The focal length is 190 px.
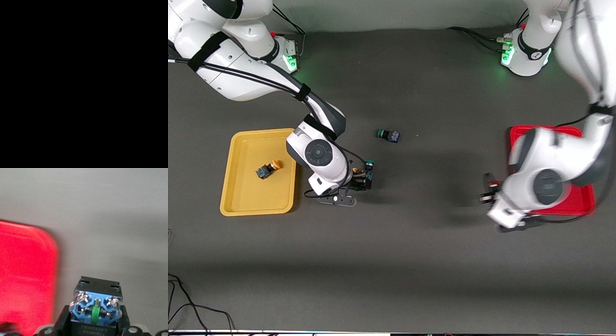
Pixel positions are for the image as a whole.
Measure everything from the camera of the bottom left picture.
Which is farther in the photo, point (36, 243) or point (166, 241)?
point (36, 243)

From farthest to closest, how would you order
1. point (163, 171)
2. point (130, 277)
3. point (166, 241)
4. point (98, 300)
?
point (130, 277)
point (166, 241)
point (163, 171)
point (98, 300)

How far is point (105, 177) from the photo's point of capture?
249mm

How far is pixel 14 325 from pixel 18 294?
6.5 cm

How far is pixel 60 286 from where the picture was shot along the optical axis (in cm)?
31.2

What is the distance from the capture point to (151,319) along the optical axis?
0.309 metres

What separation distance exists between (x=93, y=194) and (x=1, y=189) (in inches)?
4.99

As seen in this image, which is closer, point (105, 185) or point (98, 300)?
point (98, 300)

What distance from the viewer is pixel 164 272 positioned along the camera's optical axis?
0.278m

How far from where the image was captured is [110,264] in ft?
0.943

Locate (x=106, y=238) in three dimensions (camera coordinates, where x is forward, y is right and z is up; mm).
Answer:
(275, 34, 19)

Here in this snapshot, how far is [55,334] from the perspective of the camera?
0.391 feet

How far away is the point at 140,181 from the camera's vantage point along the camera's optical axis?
243mm

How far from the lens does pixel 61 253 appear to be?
0.293 m

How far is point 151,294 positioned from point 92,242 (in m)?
0.127

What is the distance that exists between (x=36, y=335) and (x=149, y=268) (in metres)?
0.205

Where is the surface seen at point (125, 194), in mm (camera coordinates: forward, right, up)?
(251, 56, 77)
